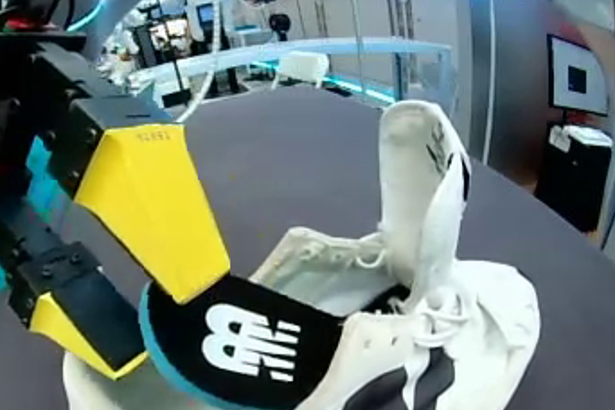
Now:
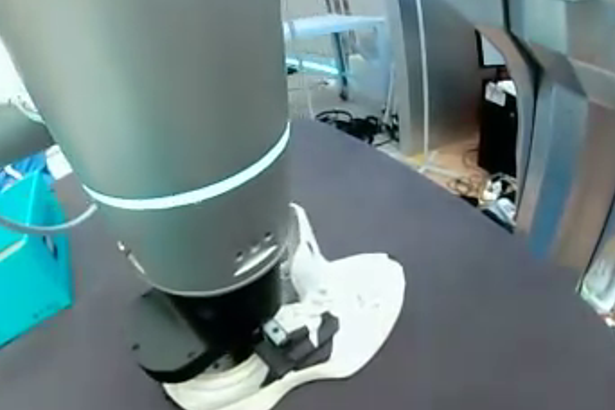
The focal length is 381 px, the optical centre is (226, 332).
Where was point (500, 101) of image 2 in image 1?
[564, 147]
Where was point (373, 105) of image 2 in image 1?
hidden
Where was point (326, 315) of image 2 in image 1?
[439, 357]
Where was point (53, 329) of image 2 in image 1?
[0, 312]
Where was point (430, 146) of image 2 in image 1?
hidden
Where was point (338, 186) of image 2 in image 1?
hidden
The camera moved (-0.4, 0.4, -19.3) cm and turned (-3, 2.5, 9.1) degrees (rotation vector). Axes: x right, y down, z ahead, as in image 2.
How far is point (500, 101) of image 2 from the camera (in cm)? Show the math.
Same point in image 1: (564, 147)
Lens distortion: too large to triangulate
Depth by eye ≈ 130.4 cm
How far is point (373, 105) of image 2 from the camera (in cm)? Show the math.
Same point in image 1: hidden, so can't triangulate
Depth by eye ≈ 251.3 cm
